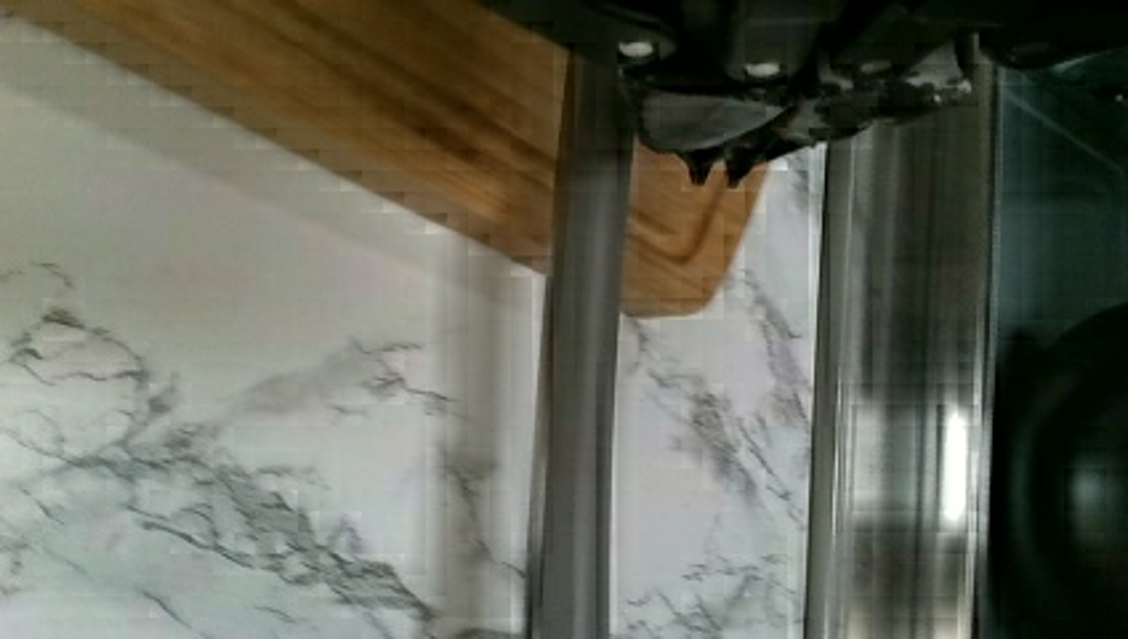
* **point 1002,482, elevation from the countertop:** 5 centimeters.
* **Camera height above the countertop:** 20 centimeters.
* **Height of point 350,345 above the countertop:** 0 centimeters.
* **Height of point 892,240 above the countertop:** 2 centimeters.
